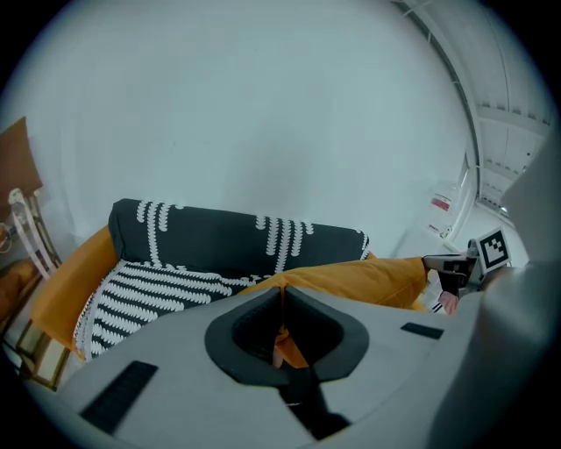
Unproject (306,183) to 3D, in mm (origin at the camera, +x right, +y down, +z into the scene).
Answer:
(128, -192, 640)

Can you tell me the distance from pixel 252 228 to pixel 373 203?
81.0 cm

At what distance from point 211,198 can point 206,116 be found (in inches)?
14.20

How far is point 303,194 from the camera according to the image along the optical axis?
26.14 inches

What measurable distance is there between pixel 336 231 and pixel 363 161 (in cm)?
44.3

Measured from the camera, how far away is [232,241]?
23.93 inches

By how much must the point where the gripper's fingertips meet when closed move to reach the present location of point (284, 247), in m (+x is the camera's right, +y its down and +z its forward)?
(0.012, 0.079, 0.570)

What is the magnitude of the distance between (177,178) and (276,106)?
53.4cm

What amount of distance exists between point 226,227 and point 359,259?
895mm

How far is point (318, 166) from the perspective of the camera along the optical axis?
0.611 meters

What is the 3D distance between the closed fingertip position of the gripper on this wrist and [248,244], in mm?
547

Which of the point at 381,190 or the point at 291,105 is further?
the point at 381,190

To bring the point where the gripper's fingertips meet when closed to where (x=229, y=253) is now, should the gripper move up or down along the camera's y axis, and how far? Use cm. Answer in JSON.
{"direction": "down", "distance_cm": 9.7}

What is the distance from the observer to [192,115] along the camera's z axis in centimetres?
39.4

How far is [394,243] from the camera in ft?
3.642

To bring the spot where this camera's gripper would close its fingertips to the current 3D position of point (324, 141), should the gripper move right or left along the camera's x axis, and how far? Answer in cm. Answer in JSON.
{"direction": "right", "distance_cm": 20.1}

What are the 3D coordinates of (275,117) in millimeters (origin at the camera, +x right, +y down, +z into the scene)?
(-21, -438, 474)

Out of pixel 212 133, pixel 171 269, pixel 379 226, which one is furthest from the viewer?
pixel 379 226

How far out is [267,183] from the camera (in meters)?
0.603

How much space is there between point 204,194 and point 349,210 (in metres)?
0.812

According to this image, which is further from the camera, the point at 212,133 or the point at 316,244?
the point at 316,244

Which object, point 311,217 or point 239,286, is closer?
point 239,286

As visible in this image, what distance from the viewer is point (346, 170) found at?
64.9 centimetres

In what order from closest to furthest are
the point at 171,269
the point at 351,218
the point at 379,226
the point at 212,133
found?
1. the point at 212,133
2. the point at 171,269
3. the point at 351,218
4. the point at 379,226

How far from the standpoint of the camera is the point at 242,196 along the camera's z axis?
60.6 cm

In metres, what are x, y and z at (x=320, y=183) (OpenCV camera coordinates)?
(0.204, -0.199, 0.655)

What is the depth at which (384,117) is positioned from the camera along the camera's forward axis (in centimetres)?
53.4
